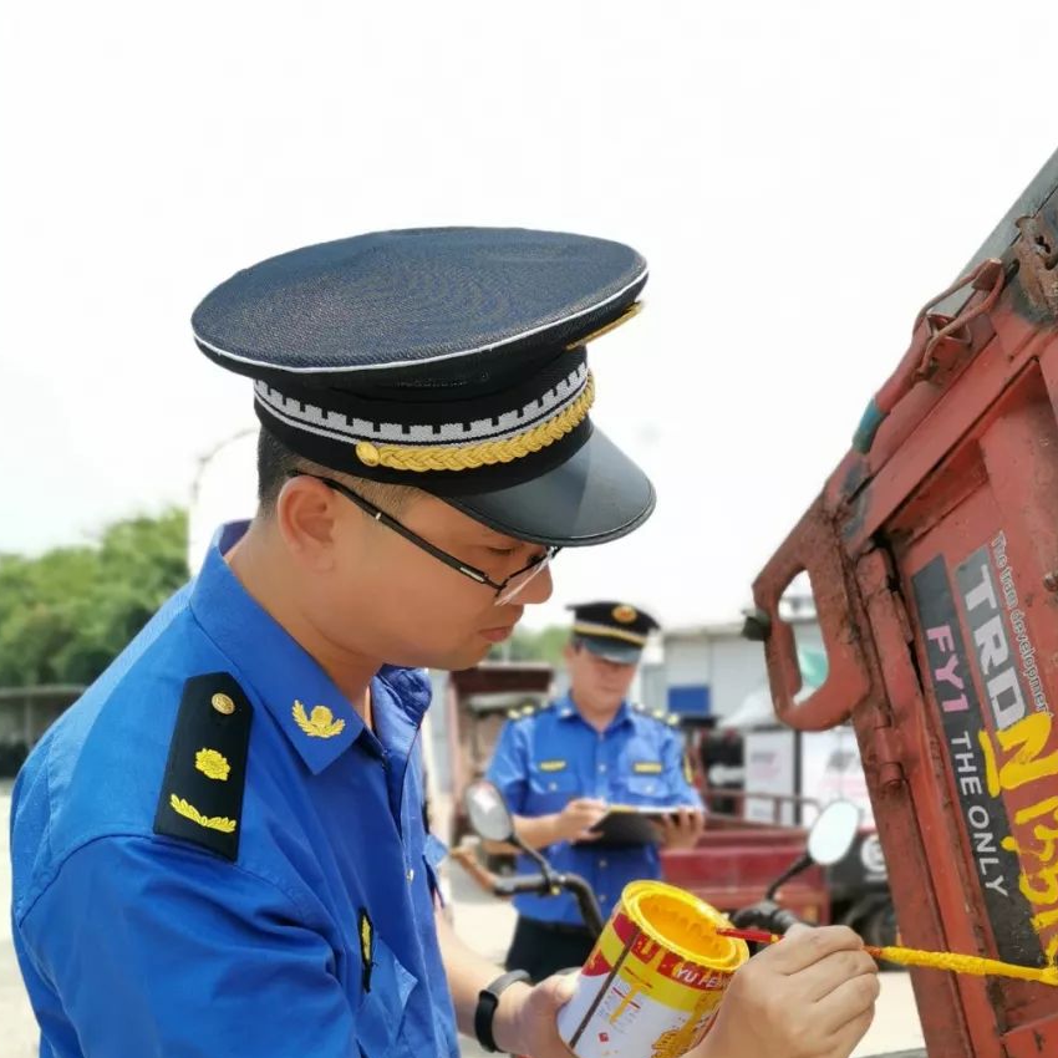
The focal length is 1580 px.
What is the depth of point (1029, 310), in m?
0.909
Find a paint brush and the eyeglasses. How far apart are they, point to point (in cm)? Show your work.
Paint brush: pixel (936, 960), depth ≈ 88.8 cm
Eyeglasses: pixel (441, 555), depth ≈ 85.7 cm
Offset across the image ≈ 35.5 cm
Depth offset = 88.8 - 85.7 = 3.1 cm
Straight-line distance = sqrt(offset across the image^2 + depth offset^2) = sqrt(35.5^2 + 3.1^2) = 35.6 cm
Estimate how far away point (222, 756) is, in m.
0.801
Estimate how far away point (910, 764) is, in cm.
105.7
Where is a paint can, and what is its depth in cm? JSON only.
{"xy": [650, 982], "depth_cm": 93.7}
